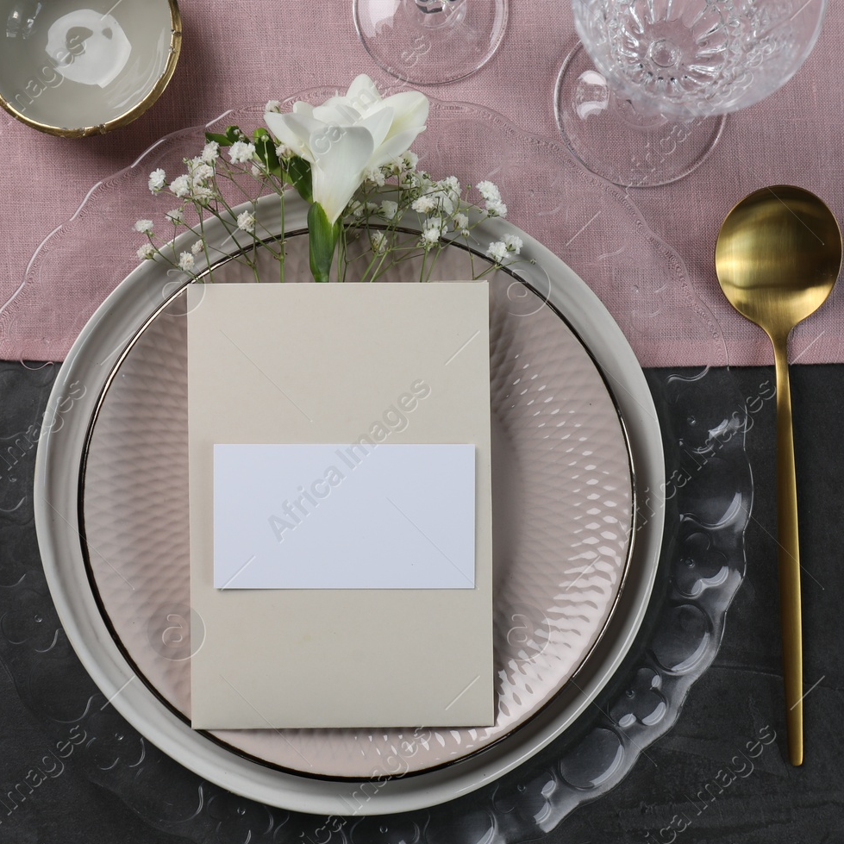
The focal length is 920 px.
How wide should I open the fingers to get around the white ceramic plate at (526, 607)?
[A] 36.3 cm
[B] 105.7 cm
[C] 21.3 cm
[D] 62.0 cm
[C] 21.3 cm

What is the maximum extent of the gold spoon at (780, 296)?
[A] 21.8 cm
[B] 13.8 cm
[A] 21.8 cm

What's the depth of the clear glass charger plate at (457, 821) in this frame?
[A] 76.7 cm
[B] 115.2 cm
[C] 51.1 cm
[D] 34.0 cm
[D] 34.0 cm

